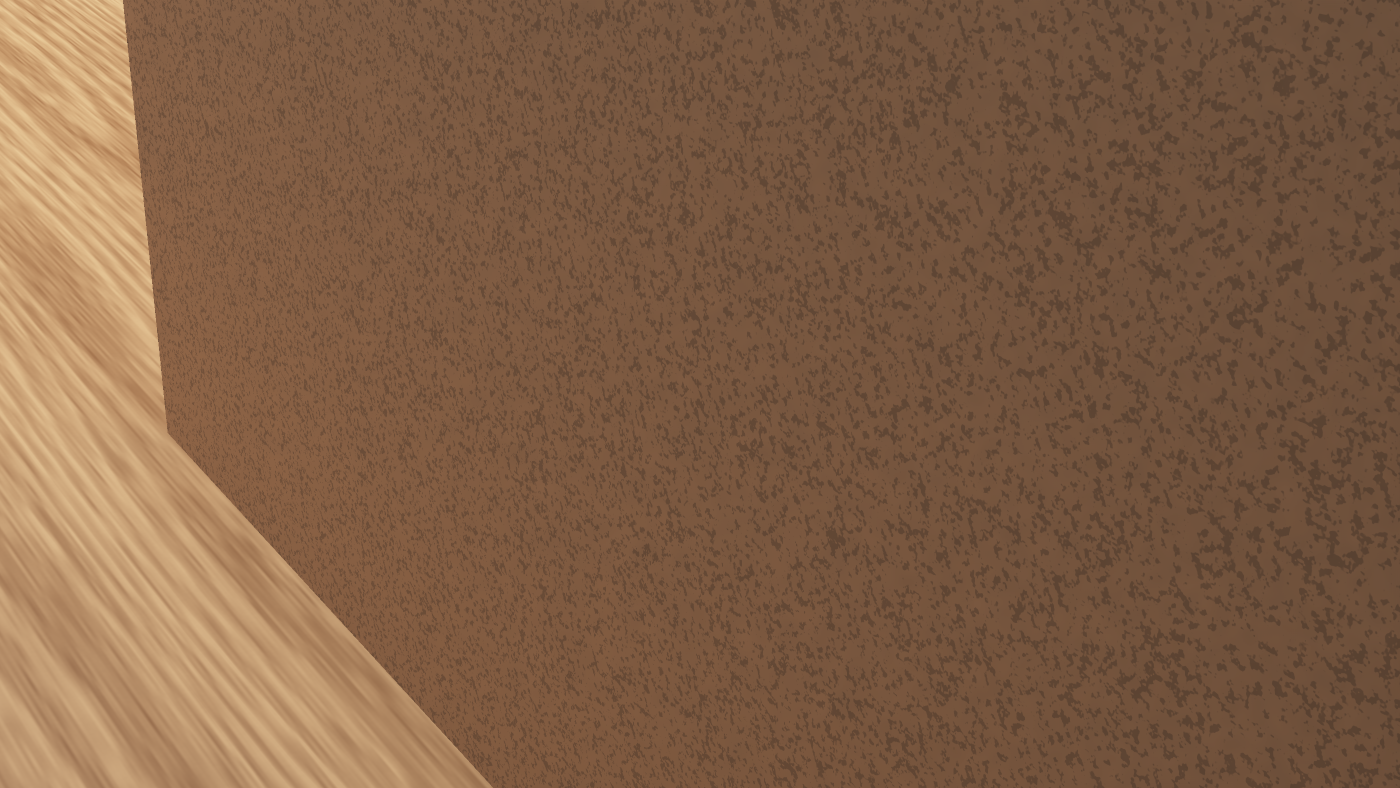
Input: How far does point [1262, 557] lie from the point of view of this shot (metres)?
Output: About 0.13 m
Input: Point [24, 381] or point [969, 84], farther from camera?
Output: Point [24, 381]
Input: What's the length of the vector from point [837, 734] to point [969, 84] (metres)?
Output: About 0.07 m
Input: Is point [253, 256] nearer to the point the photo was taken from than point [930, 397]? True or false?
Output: False
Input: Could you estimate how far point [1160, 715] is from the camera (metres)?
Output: About 0.14 m
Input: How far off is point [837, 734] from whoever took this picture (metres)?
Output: About 0.18 m
